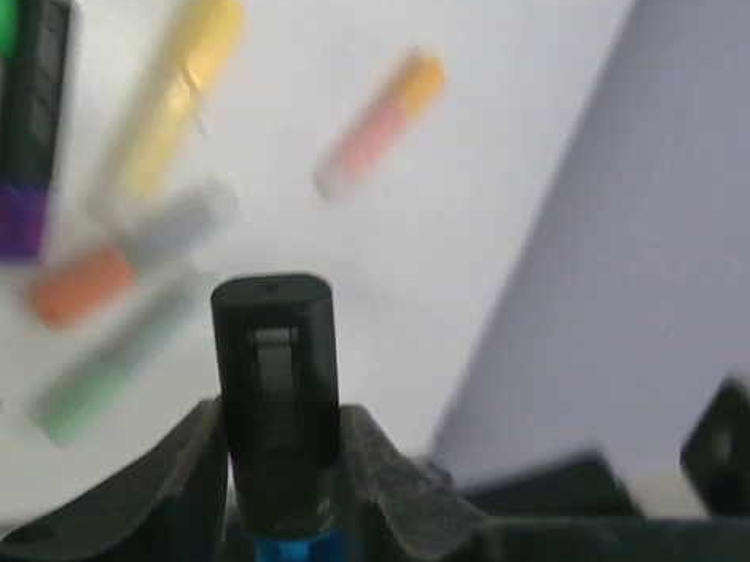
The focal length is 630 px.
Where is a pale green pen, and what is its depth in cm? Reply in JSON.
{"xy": [83, 397], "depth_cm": 30.8}
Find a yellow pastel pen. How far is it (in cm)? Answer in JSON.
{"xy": [210, 26], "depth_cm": 27.3}
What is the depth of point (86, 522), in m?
0.08
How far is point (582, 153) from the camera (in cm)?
70.4
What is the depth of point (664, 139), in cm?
65.6
